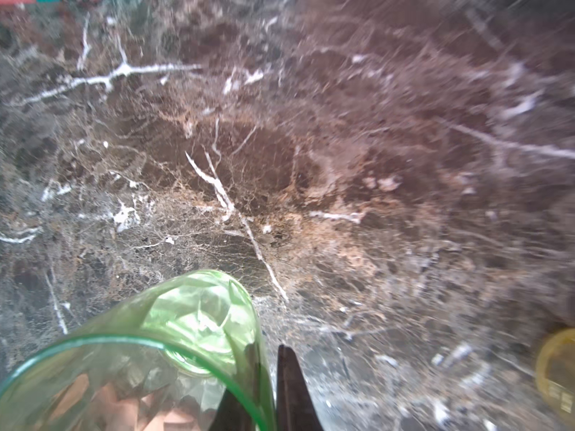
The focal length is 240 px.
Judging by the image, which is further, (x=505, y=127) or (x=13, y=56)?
(x=13, y=56)

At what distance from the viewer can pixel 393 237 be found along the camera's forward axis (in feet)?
0.679

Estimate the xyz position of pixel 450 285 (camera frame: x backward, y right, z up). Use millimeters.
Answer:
(-197, 123, -50)

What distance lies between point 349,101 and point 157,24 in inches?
9.20

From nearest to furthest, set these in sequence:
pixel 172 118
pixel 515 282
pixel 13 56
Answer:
pixel 515 282 < pixel 172 118 < pixel 13 56

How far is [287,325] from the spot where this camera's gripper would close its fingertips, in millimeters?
122

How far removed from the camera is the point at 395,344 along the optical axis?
0.644ft

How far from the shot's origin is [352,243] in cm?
21.0

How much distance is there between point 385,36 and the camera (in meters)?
0.229

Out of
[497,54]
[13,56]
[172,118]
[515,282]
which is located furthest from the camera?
[13,56]

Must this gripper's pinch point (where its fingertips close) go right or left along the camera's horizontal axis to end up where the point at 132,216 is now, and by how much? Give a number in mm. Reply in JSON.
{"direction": "left", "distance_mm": 155}

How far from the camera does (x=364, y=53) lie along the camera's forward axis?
230mm

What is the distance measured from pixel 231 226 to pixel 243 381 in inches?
6.52

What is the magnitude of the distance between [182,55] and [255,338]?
0.923ft

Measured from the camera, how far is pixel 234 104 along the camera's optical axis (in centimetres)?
24.3

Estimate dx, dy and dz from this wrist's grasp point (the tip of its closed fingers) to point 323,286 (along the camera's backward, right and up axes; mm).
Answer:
(-117, 40, -4)

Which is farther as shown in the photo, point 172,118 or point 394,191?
point 172,118

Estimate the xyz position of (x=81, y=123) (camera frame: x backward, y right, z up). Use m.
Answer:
(-0.269, -0.247, 0.103)

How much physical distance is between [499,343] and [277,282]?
166mm

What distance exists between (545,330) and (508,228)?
0.225 ft

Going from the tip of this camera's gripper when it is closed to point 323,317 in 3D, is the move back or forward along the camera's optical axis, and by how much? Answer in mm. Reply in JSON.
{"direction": "forward", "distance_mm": 114}

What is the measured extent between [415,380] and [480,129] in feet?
0.618

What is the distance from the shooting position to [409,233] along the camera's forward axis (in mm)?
206

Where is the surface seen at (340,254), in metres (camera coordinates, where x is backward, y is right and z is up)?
(-0.211, 0.043, -0.032)

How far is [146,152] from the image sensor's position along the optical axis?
250mm

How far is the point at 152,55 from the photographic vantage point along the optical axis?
0.265 metres

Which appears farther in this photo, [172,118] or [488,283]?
[172,118]
